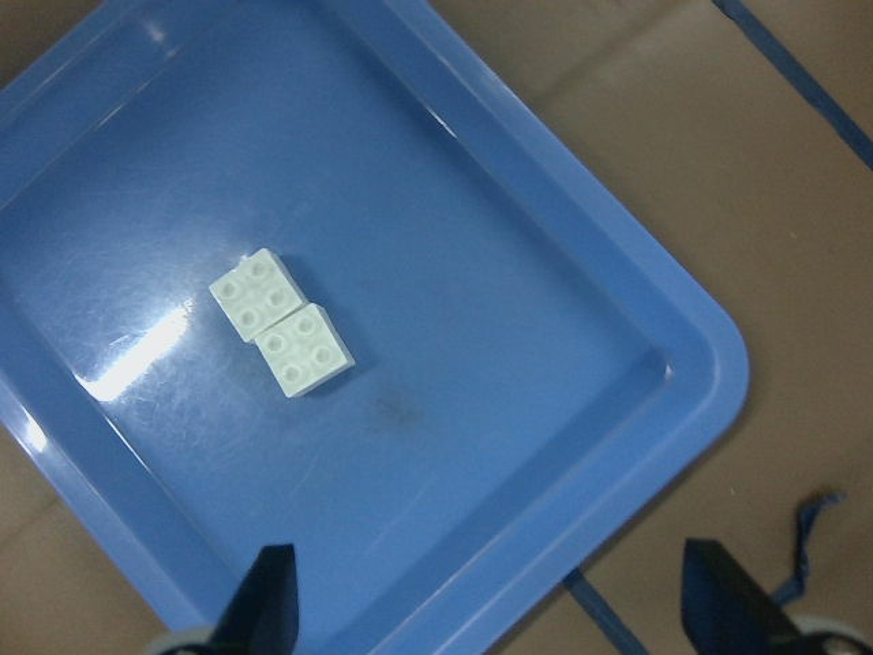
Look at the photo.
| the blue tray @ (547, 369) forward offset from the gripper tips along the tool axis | 5.7 in |
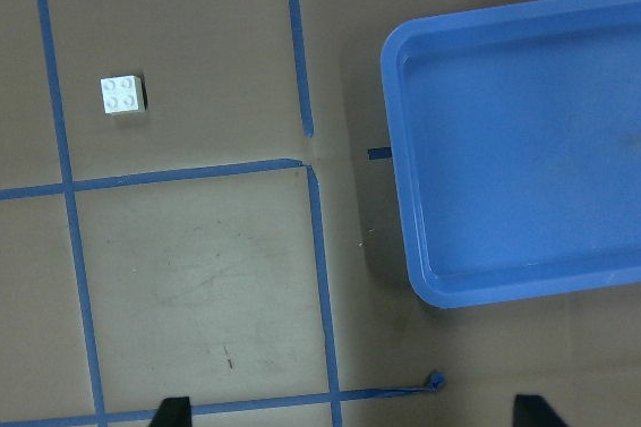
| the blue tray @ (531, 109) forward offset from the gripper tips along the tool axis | 14.3 in |
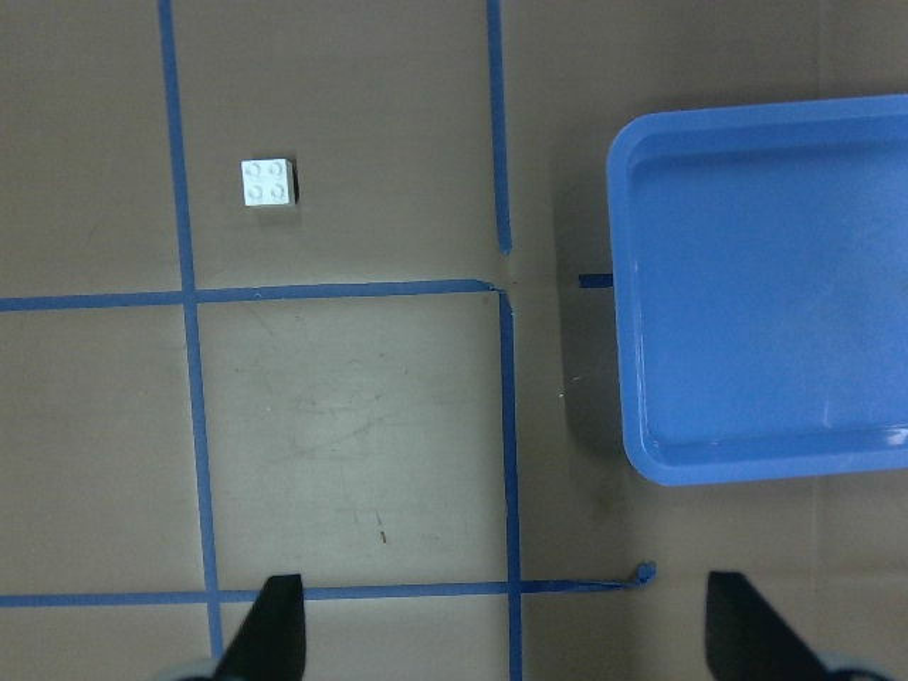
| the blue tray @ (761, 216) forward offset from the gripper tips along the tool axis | 13.9 in |
